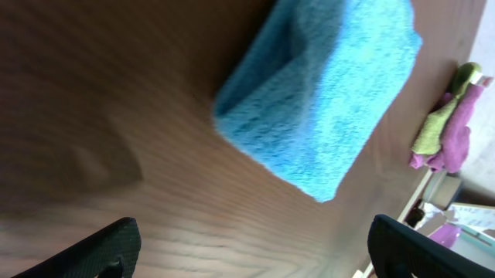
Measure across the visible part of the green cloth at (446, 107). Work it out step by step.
True size: about 19.8 cm
Edge pixels: (422, 153), (471, 62)
Size in pixels = sqrt((471 - 422)^2 + (153 - 62)^2) = 103 px
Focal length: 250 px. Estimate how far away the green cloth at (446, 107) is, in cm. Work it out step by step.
Distance from the camera = focal length * true size / size in pixels = 250 * 19.8 / 103 = 48.1 cm
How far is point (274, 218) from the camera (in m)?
0.233
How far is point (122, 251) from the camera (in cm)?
8.6
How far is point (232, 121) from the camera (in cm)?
10.6
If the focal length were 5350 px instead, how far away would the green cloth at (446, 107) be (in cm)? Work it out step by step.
Distance from the camera = focal length * true size / size in pixels = 5350 * 19.8 / 103 = 1028.4 cm
